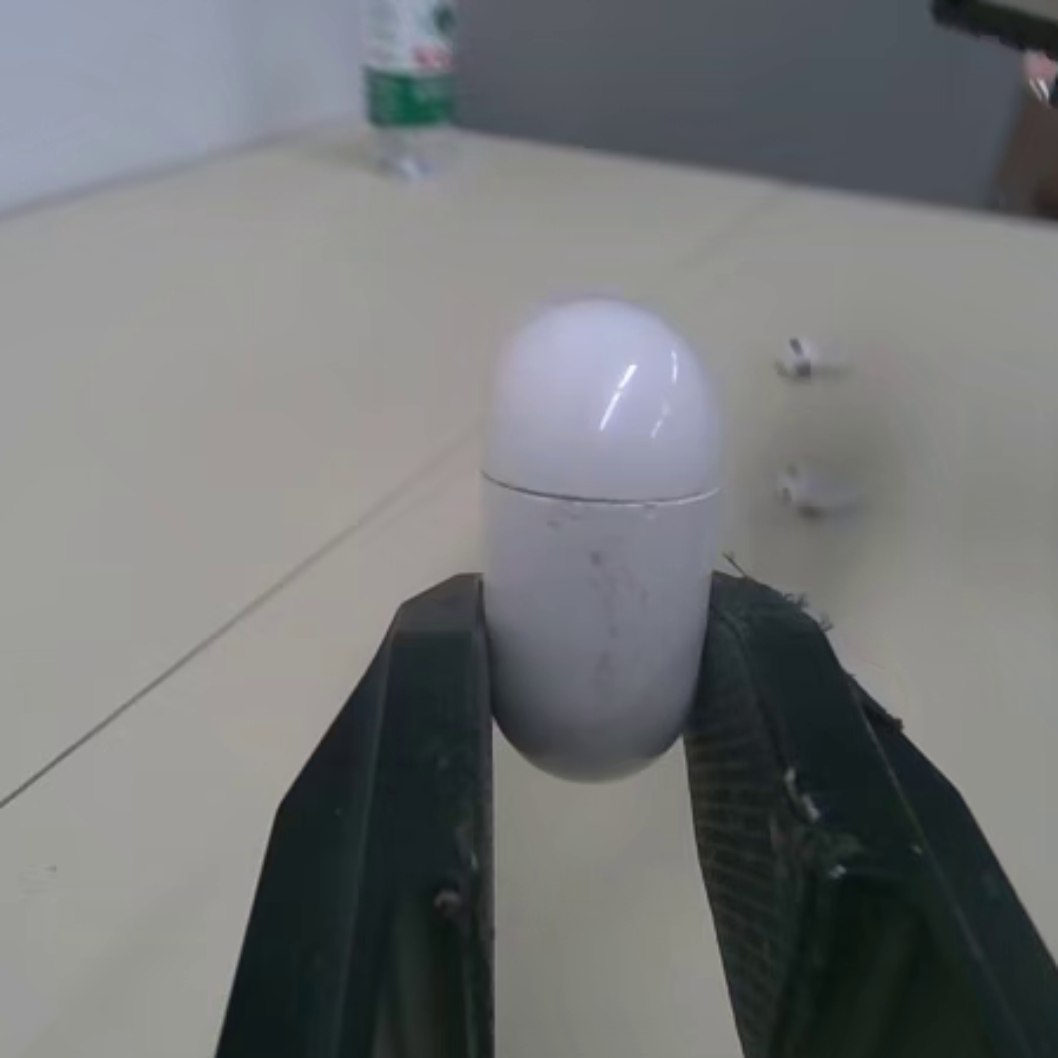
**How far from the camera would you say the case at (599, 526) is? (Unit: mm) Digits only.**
75

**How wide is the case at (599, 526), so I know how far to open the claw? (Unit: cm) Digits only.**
2.0

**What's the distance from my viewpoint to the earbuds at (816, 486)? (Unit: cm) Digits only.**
32.4

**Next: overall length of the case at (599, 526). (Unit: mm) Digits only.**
43

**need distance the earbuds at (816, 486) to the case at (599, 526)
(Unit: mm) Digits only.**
269

